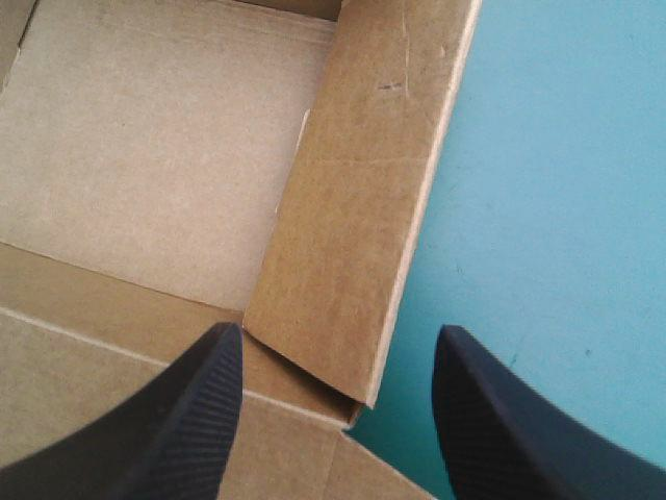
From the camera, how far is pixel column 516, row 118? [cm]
28.7cm

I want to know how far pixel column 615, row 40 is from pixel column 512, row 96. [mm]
63mm

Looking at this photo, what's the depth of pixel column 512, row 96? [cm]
28.9cm

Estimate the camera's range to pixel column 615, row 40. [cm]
28.5cm

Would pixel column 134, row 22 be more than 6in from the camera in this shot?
Yes

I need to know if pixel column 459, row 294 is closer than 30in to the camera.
Yes

